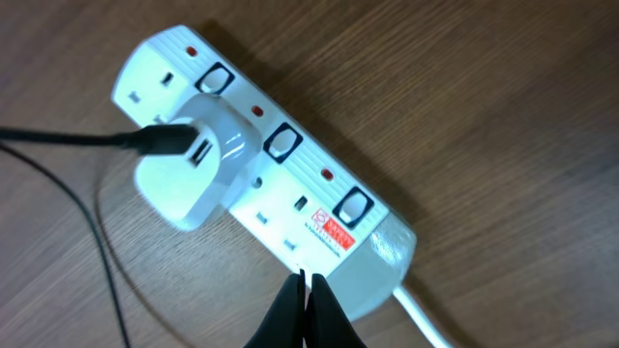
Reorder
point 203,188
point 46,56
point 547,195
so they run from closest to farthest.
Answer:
1. point 203,188
2. point 547,195
3. point 46,56

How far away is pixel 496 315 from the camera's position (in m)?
0.19

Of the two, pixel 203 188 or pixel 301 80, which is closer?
pixel 203 188

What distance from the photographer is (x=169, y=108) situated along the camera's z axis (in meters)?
0.19

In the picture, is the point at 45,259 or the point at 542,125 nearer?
the point at 542,125

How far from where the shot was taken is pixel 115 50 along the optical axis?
22.5cm

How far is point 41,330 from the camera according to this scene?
0.898 feet

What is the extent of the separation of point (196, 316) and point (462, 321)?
18.5 cm

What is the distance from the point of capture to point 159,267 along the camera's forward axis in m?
0.24

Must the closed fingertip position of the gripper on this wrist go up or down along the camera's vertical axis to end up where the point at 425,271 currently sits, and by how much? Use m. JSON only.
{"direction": "down", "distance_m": 0.026}

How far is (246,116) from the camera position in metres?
0.18

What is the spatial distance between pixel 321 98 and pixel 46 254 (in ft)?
0.87

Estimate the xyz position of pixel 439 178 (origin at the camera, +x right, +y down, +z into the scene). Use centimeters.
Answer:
(7.9, 0.3, 18.6)

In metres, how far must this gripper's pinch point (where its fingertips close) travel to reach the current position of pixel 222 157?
0.08

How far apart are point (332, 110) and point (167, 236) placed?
15.2 centimetres

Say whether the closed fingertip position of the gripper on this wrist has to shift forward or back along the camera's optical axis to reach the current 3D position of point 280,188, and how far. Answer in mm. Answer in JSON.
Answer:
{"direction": "forward", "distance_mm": 86}

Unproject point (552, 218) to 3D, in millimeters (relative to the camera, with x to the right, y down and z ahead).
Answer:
(139, 26, 175)

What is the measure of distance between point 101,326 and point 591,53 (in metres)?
0.38

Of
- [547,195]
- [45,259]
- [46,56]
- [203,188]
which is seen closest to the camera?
[203,188]

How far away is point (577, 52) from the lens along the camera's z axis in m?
0.16

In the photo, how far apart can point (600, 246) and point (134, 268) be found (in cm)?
30.6

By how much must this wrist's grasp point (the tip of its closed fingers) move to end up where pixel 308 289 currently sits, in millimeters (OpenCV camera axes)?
(1, 34, 90)

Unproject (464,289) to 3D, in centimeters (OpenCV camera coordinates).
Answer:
(9.7, 7.1, 19.0)

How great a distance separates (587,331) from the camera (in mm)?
178

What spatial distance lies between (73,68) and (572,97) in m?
0.33

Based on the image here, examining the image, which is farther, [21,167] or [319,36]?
[21,167]

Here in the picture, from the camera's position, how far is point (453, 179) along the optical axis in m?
0.18
